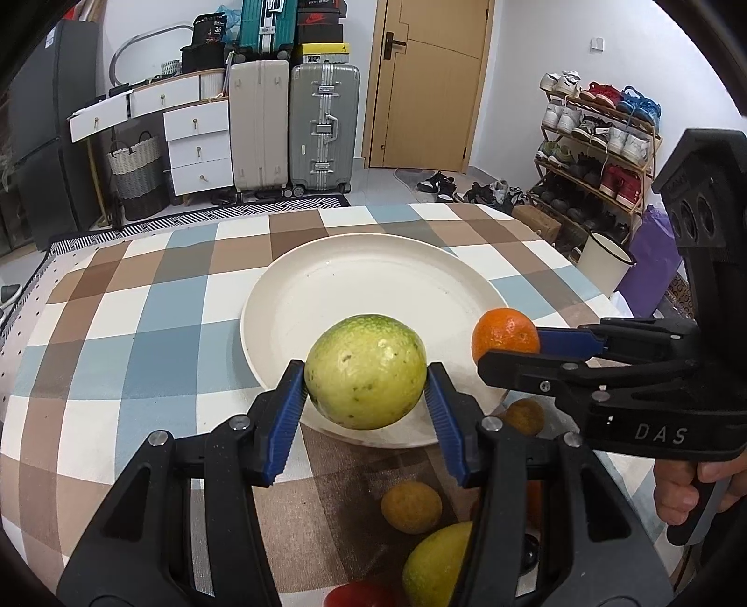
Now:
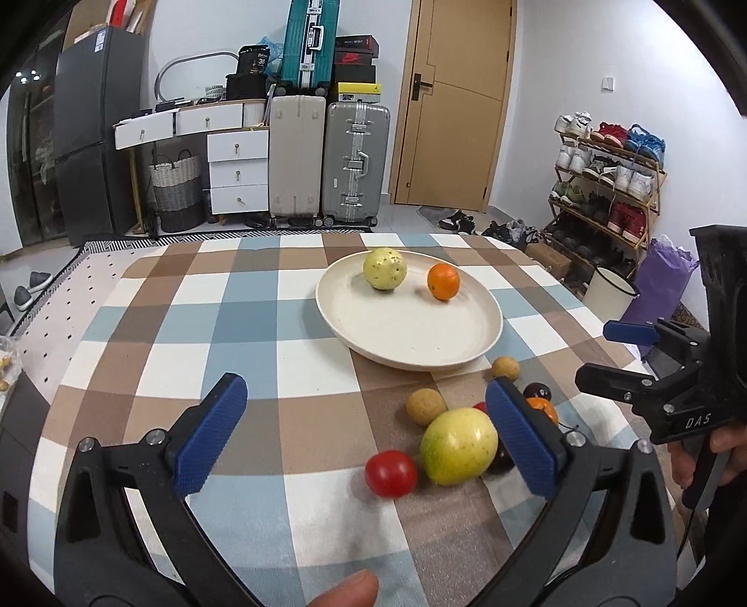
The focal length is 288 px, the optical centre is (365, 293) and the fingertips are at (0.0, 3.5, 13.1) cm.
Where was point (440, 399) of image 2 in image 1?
[432, 498]
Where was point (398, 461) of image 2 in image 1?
[369, 603]
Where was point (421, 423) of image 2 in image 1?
[404, 533]
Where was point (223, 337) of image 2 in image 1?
[136, 388]
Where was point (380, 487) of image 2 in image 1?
out of view
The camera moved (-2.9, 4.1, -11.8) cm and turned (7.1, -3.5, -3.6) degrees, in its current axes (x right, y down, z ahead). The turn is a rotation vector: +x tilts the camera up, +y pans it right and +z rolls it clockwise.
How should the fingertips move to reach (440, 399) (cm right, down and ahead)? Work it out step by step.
Match in image 1: (432, 498)
Lens distortion: too large to triangulate
Estimated depth: about 23.3 cm
Right of the camera: about 6.5 cm
Down from the camera: about 9.3 cm
Offset = (right, down, depth) - fingertips = (6.5, 9.3, 23.3) - (0.0, 3.5, 13.1) = (6.5, 5.8, 10.2) cm
Would the fingertips close on that exact spot? no
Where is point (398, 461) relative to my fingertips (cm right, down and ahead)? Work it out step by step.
Match in image 1: (369, 603)
Lens distortion: too large to triangulate
Estimated depth: about 17.9 cm
Right of the camera: about 2.4 cm
Down from the camera: about 12.0 cm
Offset = (right, down, depth) - fingertips = (2.4, 12.0, 17.9) - (0.0, 3.5, 13.1) = (2.4, 8.5, 4.8) cm
Would the fingertips close on that exact spot? no
